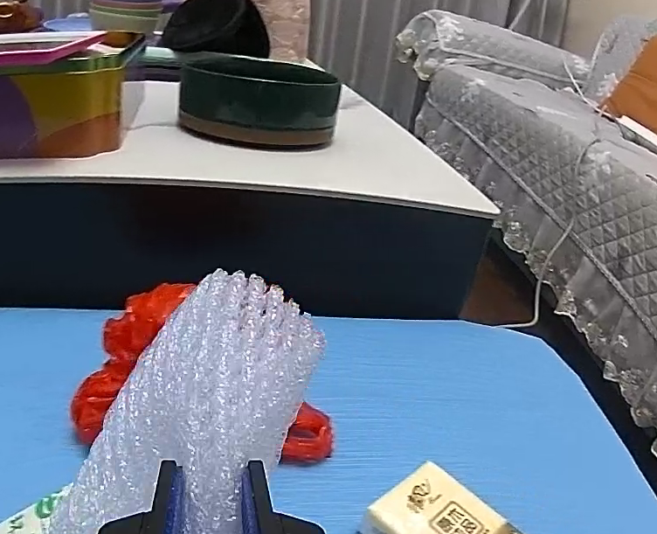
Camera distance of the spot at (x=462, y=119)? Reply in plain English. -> Around 149.2 cm.
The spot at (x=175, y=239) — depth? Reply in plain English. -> Depth: 36.4 cm.
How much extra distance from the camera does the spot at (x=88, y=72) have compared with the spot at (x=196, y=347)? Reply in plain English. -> 20.9 cm behind.
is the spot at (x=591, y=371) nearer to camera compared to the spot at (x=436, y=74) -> Yep.
